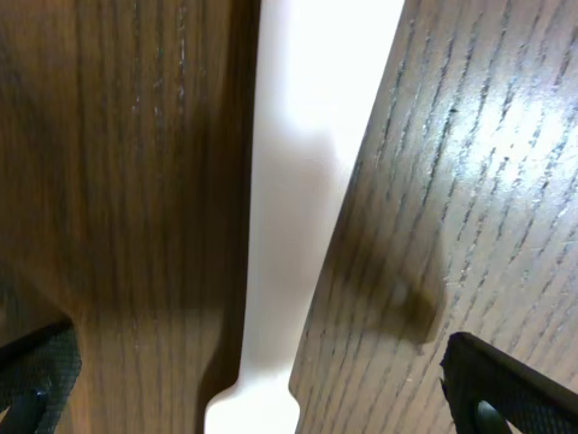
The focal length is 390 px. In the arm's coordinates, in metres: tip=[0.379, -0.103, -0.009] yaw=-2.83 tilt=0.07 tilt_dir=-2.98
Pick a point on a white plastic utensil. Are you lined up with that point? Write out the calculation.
White plastic utensil: pixel (324, 36)
Going straight down, the gripper lands at: (256, 348)
Offset right in the picture ≈ 0.011 m
Offset up in the picture ≈ 0.071 m
Picture right, in the arm's axes = (cos(yaw), sin(yaw)) = (cos(-2.83), sin(-2.83)) = (-0.952, -0.307)
Picture up, in the arm's axes = (-sin(yaw), cos(yaw)) = (0.307, -0.952)
Move = offset right * picture right + offset up * picture up = 0.011 * (-0.952, -0.307) + 0.071 * (0.307, -0.952) = (0.011, -0.071) m
Goal = tip + move = (0.379, -0.103) + (0.011, -0.071) = (0.390, -0.174) m
Distance to move = sqrt(0.011^2 + (-0.071)^2) = 0.072 m
Lined up (within 0.02 m)? 0.072 >= 0.02, so no
